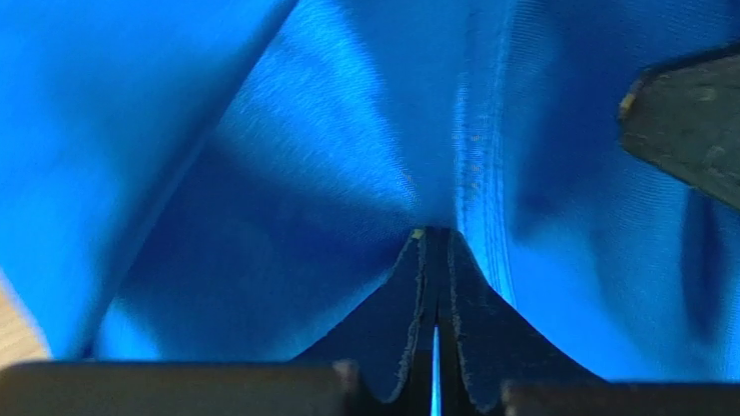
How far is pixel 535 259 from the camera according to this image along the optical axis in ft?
0.52

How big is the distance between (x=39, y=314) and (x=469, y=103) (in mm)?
88

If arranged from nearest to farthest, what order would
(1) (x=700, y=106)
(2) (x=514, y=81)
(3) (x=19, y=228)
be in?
(1) (x=700, y=106) → (3) (x=19, y=228) → (2) (x=514, y=81)

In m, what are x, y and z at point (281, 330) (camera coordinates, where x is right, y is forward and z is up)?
(-0.018, 0.143, -0.026)

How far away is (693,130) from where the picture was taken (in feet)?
0.26

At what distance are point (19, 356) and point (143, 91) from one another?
0.05 metres

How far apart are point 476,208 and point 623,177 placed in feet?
0.11

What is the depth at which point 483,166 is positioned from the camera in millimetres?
140

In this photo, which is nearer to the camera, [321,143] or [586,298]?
[321,143]

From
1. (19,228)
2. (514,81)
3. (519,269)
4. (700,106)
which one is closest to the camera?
(700,106)

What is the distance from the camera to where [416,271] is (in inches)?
4.58

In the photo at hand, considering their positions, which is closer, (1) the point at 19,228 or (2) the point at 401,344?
(2) the point at 401,344

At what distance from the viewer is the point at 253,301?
0.14 metres

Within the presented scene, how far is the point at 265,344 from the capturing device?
0.468 feet

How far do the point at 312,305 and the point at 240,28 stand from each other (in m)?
0.06

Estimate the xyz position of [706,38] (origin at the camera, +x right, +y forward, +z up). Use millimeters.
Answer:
(64, 115, 32)

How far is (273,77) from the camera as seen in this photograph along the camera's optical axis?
0.12m

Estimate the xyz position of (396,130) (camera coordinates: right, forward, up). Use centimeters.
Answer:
(0.6, 13.1, 1.6)

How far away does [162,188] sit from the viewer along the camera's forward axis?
11.9 cm

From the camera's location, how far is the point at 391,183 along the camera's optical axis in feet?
0.45

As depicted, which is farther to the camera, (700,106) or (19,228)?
(19,228)

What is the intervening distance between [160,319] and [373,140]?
54mm

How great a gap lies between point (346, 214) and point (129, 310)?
0.147 ft
